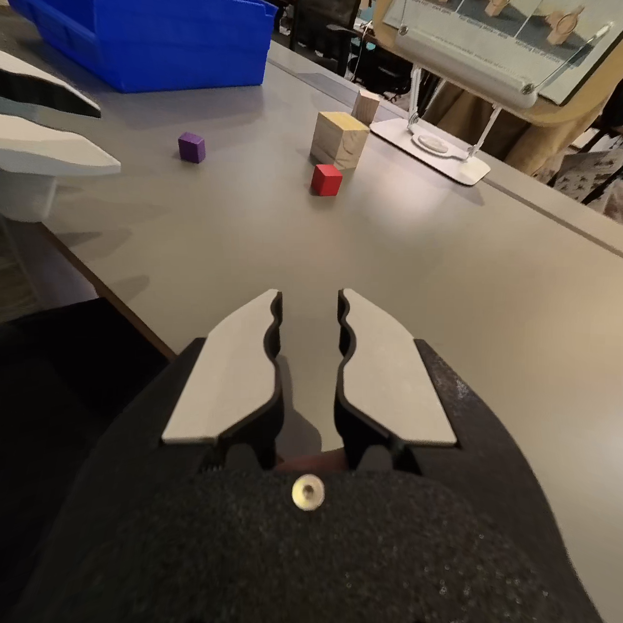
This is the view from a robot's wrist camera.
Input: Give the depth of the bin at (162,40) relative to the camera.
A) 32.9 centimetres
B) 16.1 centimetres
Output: A
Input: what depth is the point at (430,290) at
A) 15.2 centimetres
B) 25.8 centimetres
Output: B
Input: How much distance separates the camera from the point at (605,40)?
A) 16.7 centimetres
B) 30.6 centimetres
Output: B
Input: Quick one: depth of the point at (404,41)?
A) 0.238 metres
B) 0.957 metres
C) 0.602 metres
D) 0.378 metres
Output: D
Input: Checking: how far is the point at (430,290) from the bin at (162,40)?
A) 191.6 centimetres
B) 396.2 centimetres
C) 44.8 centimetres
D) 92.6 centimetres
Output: C
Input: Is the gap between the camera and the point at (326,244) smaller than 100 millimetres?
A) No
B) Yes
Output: A
